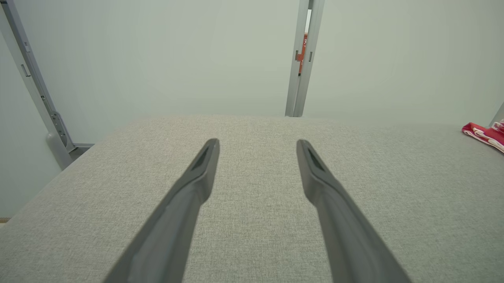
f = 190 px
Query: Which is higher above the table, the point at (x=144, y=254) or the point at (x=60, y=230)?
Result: The point at (x=144, y=254)
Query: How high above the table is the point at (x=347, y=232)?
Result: 148 mm
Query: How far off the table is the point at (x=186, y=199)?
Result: 149 mm
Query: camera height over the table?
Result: 205 mm
